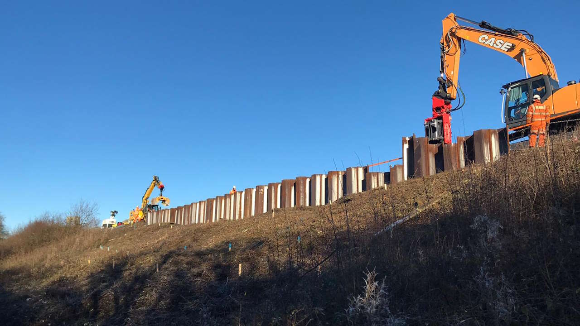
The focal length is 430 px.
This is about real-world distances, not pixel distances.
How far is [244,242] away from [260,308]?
4.73m

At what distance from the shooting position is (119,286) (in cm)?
1020

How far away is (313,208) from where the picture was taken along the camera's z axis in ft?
49.4

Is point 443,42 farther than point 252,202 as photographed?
No

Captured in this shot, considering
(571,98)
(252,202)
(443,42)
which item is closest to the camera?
(571,98)

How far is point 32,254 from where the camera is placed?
24.5 meters

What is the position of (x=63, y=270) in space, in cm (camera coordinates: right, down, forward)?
(-856, 408, 1623)

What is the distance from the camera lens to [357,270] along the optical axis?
5.46 m

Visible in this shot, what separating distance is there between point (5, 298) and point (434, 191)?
1363 centimetres

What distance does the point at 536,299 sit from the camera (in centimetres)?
429

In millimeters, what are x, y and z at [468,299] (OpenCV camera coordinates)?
(1844, 1409, 4438)

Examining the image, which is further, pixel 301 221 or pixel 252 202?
pixel 252 202

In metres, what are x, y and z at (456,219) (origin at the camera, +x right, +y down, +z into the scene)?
(2.40, 0.82, 6.18)

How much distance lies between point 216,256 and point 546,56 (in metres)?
12.9

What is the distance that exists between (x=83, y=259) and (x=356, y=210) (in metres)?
12.9

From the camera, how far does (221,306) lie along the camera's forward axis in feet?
22.5

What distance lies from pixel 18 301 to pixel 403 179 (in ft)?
41.2

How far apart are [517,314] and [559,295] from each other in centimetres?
44

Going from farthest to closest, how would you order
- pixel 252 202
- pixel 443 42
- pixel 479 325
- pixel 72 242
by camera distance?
pixel 72 242, pixel 252 202, pixel 443 42, pixel 479 325

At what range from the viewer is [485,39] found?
16.3m

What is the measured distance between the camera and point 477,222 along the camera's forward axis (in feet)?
18.6

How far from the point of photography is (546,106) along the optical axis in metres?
12.1

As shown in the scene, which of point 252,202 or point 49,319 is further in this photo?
point 252,202
